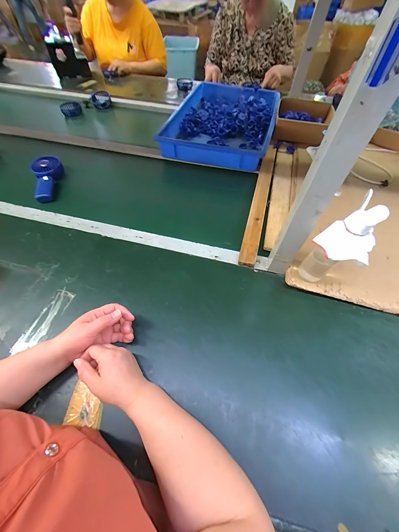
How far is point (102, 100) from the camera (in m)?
0.99
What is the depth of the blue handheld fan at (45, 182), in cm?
65.4
